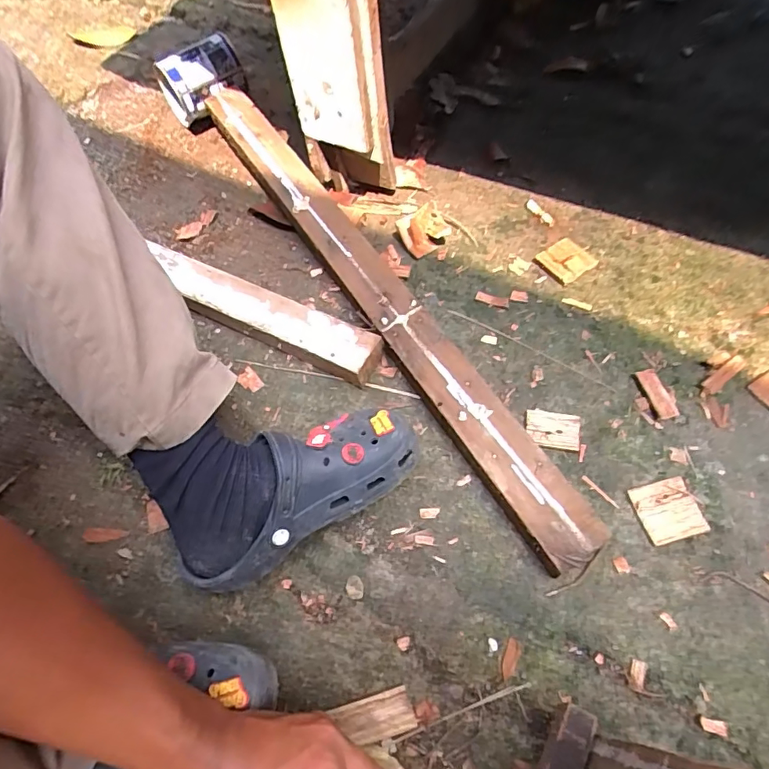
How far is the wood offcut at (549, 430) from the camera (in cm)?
56.1
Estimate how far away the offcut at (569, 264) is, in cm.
67.0
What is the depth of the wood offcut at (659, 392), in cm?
57.3
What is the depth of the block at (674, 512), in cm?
51.1
